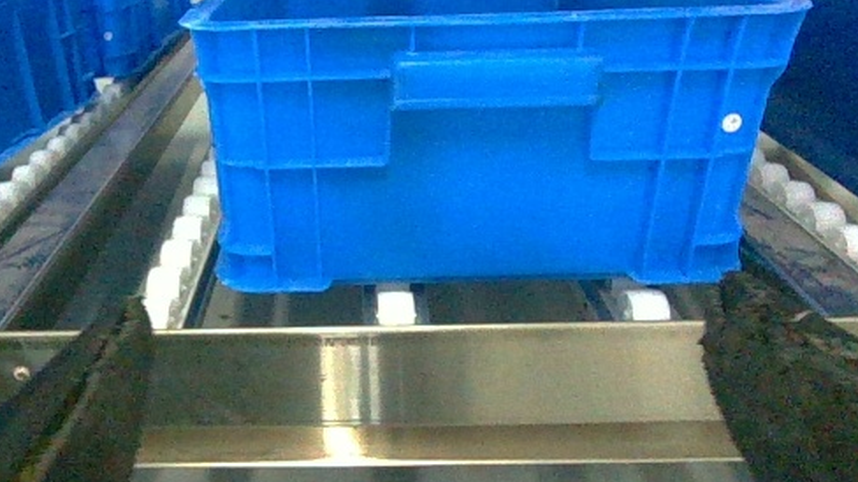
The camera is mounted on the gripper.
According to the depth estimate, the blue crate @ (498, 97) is 352 millimetres from the camera.
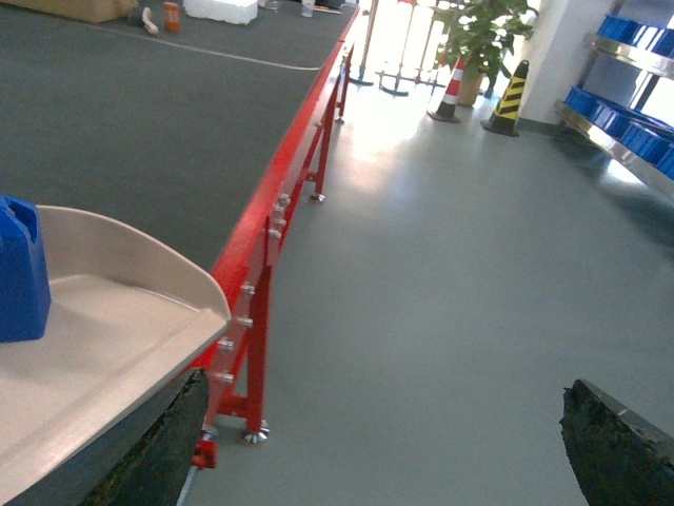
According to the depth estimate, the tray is 325 millimetres from the camera.
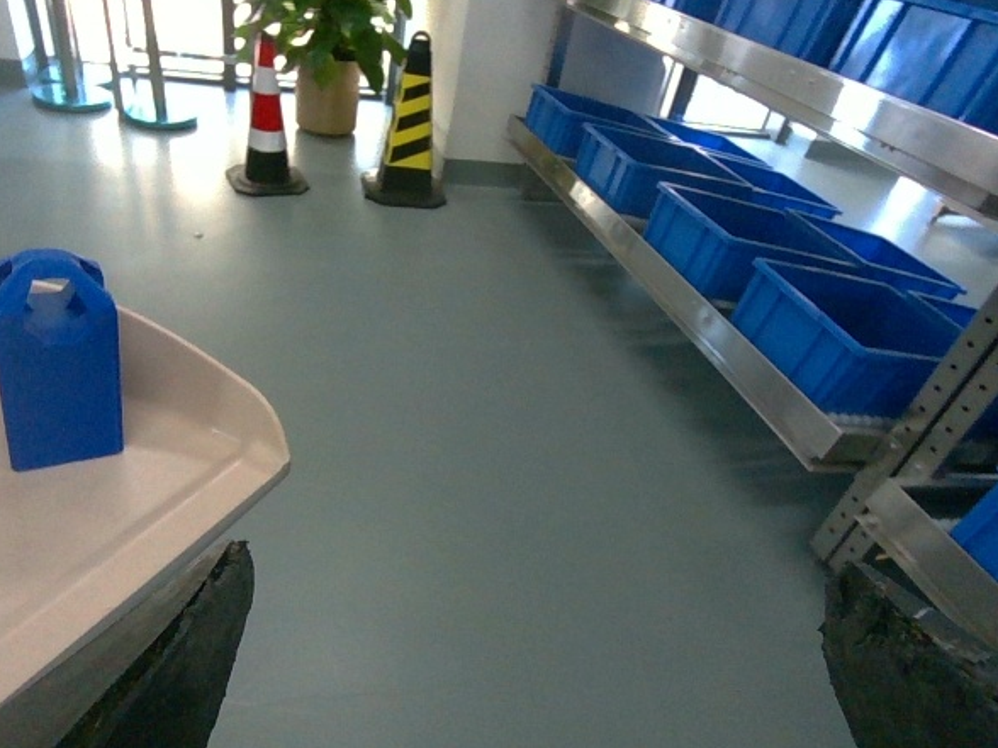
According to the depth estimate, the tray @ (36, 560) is 259 millimetres from the camera.
